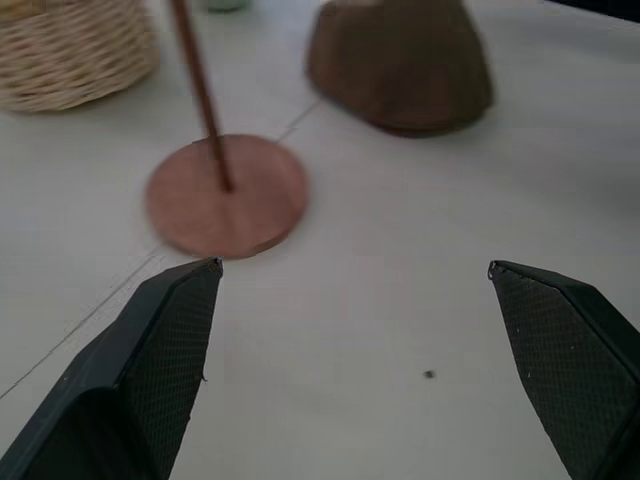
Relative to point (576, 366), point (502, 271) is further back by 0.028m.
Point (502, 271) and point (484, 118) sit about 0.357m from each other.
Seen from the camera, of point (5, 399) and point (47, 73) the further one is point (47, 73).
